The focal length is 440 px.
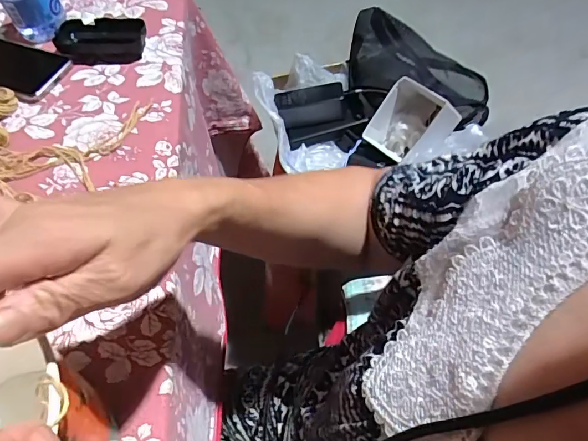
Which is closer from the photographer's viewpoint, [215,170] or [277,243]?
[277,243]

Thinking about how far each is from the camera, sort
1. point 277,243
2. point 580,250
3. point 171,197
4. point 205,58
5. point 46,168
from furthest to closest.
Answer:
point 205,58
point 46,168
point 277,243
point 171,197
point 580,250

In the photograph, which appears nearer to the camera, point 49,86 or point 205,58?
point 49,86

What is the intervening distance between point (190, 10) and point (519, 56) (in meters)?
1.46

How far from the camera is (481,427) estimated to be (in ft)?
0.68

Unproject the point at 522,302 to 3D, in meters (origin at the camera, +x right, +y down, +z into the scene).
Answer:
(0.111, 0.040, 0.217)

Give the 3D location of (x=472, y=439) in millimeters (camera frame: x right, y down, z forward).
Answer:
(84, 104, 211)

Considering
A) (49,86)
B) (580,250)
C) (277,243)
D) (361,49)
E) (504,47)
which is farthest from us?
(504,47)

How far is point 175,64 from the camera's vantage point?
548 mm

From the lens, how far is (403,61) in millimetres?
832

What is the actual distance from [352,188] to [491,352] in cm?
17.6

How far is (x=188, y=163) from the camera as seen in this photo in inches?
20.56

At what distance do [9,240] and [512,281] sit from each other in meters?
0.24

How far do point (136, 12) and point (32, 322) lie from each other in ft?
1.82

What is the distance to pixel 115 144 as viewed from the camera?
1.562ft

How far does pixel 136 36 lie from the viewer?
570 millimetres

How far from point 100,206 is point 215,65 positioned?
583 mm

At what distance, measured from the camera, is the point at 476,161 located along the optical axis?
0.922ft

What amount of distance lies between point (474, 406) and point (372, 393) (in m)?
0.07

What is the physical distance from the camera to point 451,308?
256 mm

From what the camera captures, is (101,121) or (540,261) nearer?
(540,261)

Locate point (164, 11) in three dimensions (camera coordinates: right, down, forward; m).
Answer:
(-0.183, -0.295, 0.619)

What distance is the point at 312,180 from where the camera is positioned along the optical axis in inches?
13.92
